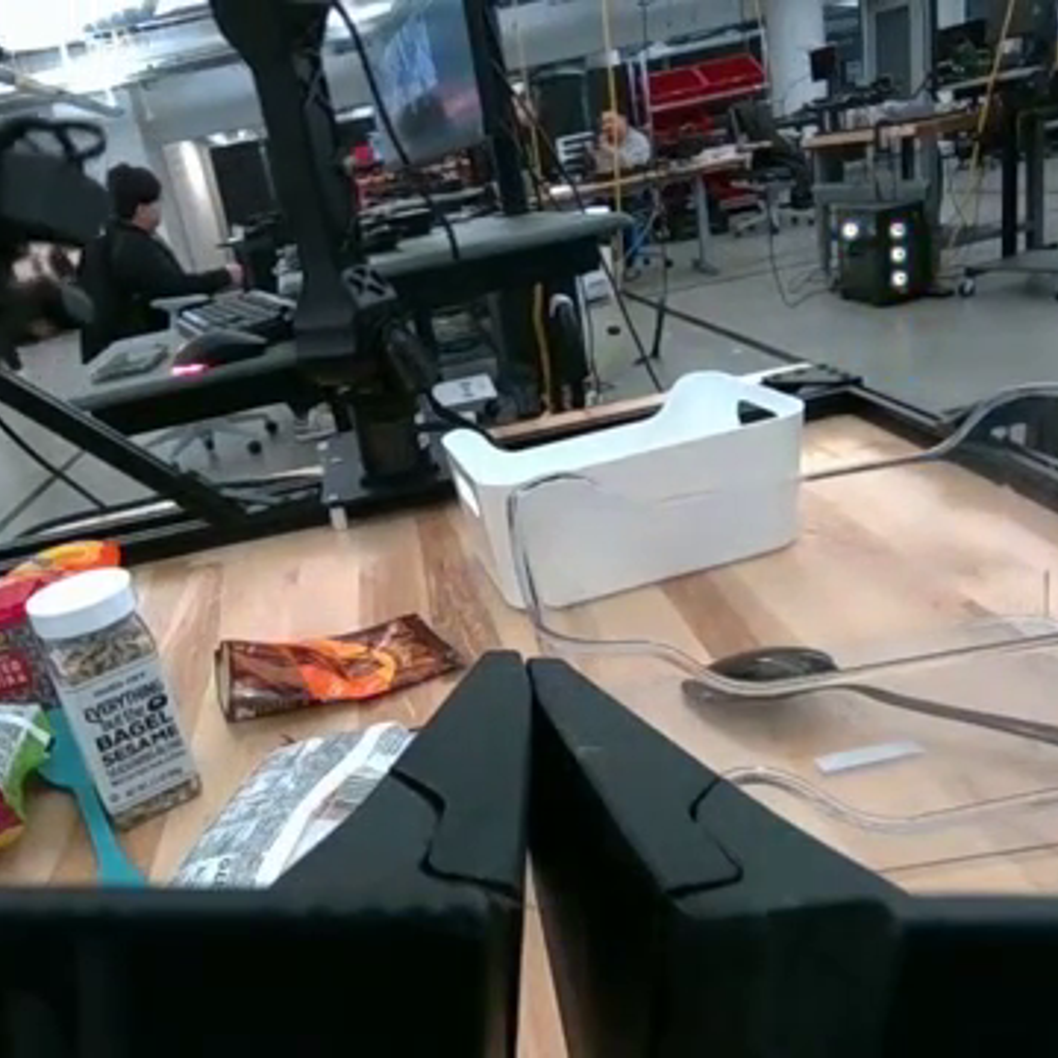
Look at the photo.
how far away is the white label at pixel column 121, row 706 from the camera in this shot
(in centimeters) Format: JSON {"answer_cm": 41.8}
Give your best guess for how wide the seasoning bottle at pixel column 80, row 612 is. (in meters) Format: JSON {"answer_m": 0.043}
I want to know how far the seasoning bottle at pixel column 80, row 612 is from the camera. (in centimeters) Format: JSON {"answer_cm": 39.6}
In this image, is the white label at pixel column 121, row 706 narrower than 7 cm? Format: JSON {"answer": true}
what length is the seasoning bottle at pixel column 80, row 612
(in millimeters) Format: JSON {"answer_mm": 116}
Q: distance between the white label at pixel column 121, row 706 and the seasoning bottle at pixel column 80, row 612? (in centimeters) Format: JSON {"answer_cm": 4.9}
